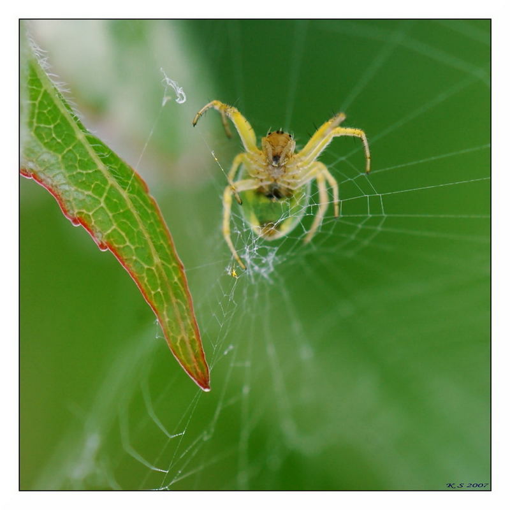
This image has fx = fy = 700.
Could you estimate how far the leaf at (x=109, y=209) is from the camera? 3.7cm
